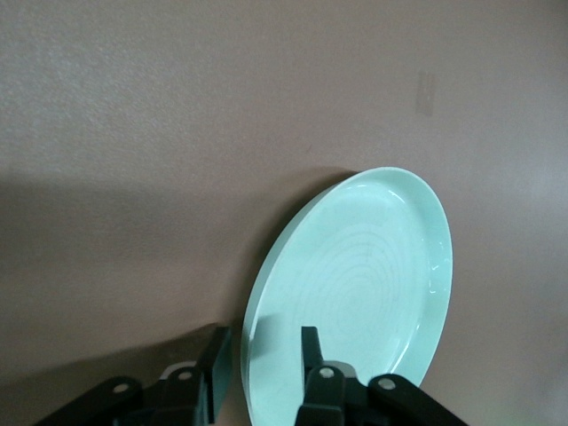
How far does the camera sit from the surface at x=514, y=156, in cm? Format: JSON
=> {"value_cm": 35.3}
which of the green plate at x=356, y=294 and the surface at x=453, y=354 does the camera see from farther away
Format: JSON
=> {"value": "surface at x=453, y=354"}
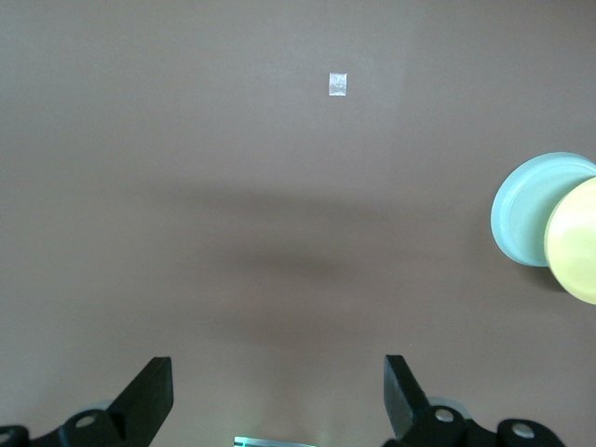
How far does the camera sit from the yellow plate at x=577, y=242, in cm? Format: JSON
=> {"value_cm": 49.1}
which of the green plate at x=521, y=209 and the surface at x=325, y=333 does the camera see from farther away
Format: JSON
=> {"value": "surface at x=325, y=333"}
